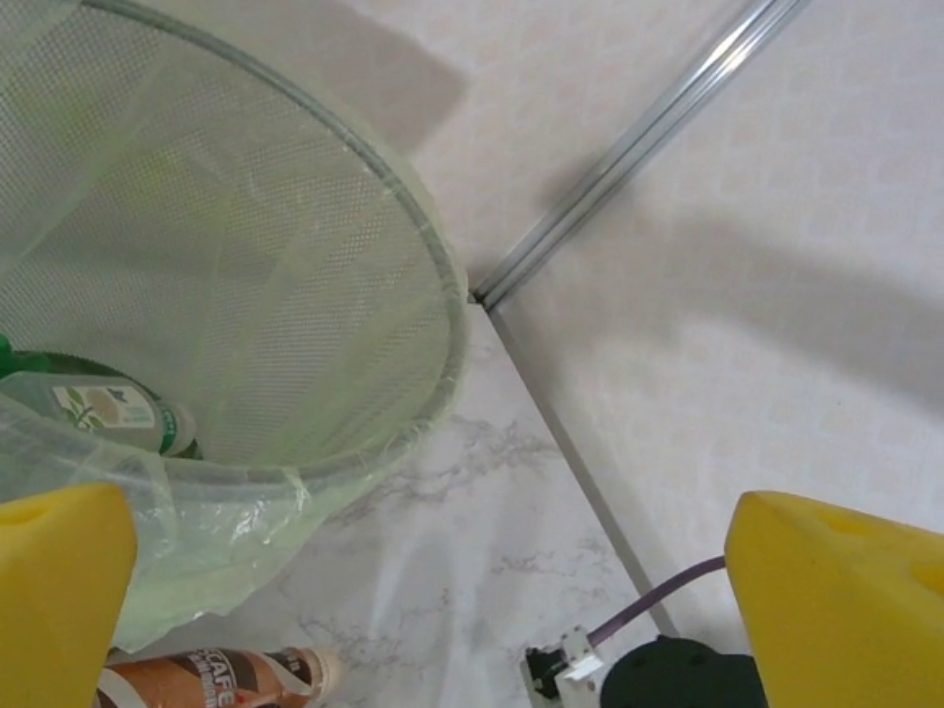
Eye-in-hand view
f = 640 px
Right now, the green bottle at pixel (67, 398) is 35 centimeters from the gripper tips.
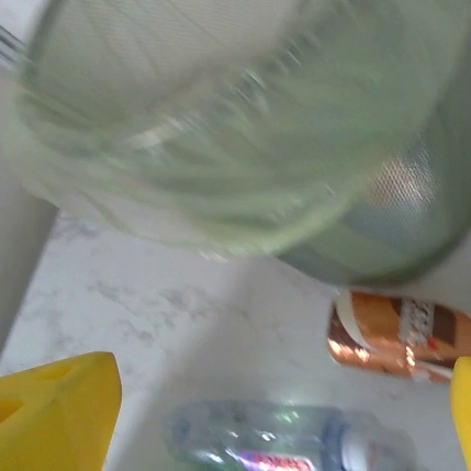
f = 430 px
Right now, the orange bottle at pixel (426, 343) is 23 centimeters from the gripper tips.
